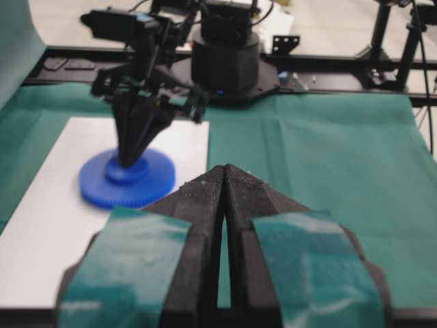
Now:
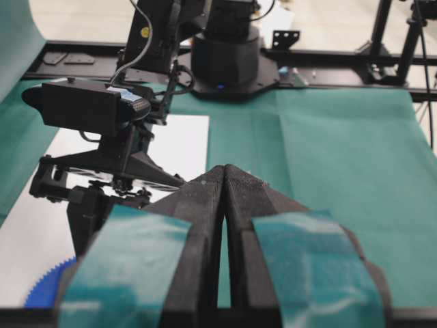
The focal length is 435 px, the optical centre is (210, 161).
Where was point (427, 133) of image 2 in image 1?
[427, 138]
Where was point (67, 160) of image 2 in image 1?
moved
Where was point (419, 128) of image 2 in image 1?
[419, 134]
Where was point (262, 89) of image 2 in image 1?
[262, 94]
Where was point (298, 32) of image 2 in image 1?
[298, 37]
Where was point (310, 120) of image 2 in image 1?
[310, 125]
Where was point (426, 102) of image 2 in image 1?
[426, 107]
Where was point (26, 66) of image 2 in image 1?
[26, 72]
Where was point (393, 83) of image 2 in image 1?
[393, 88]
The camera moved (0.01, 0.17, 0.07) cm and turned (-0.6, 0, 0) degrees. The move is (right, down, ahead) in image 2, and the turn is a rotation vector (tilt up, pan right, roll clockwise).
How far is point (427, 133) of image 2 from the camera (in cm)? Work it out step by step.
Same point in image 1: (427, 138)
Lens distortion: small
Without the rotation = (427, 138) rotated by (0.6, 0, 0) degrees = (427, 133)
Parallax in x = 427 − 427 = 0 px, too small to triangulate
Estimated depth ≈ 67.6 cm
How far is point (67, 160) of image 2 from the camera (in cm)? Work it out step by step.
Same point in image 1: it moved, so can't triangulate
Estimated depth ≈ 34.3 cm
